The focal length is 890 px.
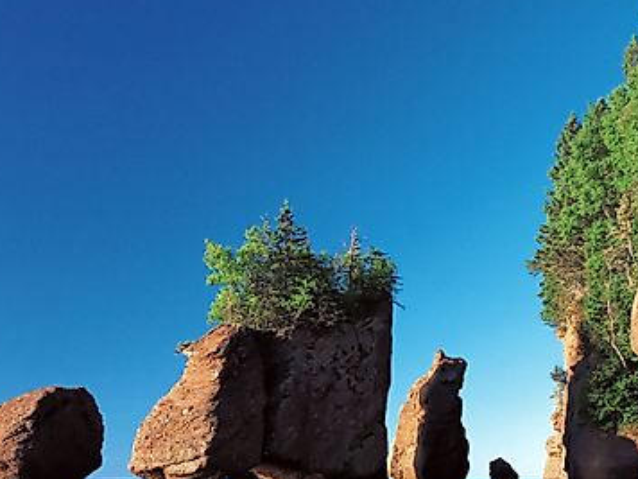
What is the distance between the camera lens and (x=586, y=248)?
4489 centimetres

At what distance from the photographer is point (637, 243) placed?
38.9m

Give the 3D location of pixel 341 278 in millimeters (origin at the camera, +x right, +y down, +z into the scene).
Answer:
(994, 1751, 38943)

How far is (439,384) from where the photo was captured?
42529 millimetres

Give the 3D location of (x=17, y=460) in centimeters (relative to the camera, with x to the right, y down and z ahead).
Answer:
(-1235, 906, 3661)

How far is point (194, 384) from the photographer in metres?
33.6

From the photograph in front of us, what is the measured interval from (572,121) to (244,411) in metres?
31.6

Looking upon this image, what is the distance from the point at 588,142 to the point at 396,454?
1998 cm

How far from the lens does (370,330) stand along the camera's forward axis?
126 feet

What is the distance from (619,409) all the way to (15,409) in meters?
26.0

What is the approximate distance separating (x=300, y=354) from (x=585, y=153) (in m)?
21.4

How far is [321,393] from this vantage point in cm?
3603

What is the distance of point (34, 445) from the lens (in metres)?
36.7

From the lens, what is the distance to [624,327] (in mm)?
39441

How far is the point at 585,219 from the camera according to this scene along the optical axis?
4622 centimetres

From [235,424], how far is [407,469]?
12643 mm

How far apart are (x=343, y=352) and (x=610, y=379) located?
485 inches

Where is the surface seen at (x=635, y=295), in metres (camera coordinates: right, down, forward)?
(13.54, 2.39, 37.63)
